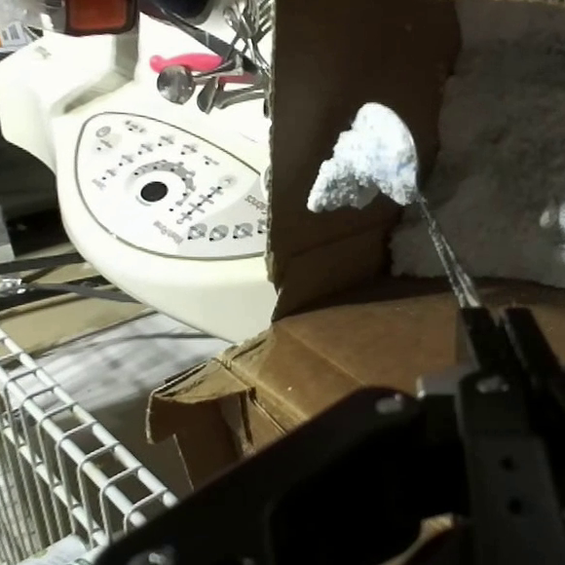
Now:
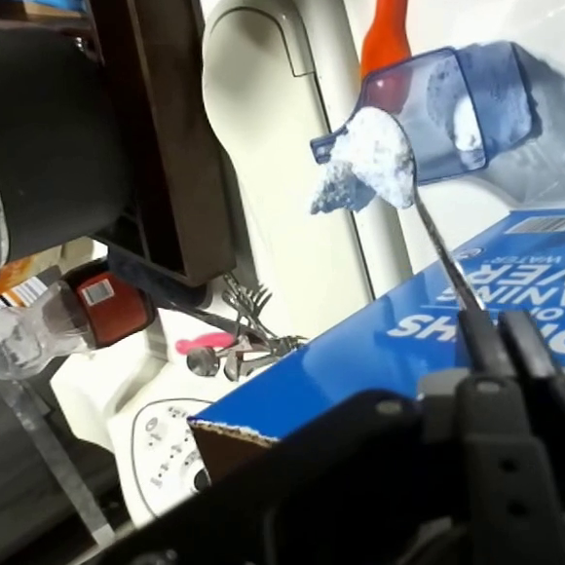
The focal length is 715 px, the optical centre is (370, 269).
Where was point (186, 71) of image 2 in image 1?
out of view
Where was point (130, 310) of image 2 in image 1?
[110, 5]
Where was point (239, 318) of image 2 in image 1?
[235, 40]
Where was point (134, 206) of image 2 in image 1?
out of view
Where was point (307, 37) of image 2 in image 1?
out of view
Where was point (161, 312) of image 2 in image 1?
[143, 21]
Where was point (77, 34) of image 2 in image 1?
out of view
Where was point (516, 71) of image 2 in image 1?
out of view
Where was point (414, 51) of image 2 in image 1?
out of view
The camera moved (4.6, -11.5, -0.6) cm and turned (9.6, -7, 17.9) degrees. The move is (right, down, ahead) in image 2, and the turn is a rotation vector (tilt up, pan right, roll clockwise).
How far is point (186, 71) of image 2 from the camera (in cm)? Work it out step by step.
In image 1: out of view, so can't triangulate
Depth ≈ 58.4 cm
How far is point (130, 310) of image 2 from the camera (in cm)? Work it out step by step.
In image 1: (110, 5)
Lens distortion: small
Without the rotation = (110, 5) rotated by (-9.6, 7, -17.9) degrees = (167, 211)
Shift in y = 211 - 310 = -99 px
Pixels from centre = 211 - 269 = -58 px
Depth = (focal length · move down - pixels from centre · move ahead) / shift = (715 · (-11.5) - (-58) · (-0.6)) / (-99) = (-8222.5 - 34.8) / (-99) = -8257.3 / (-99) = 83.4 cm
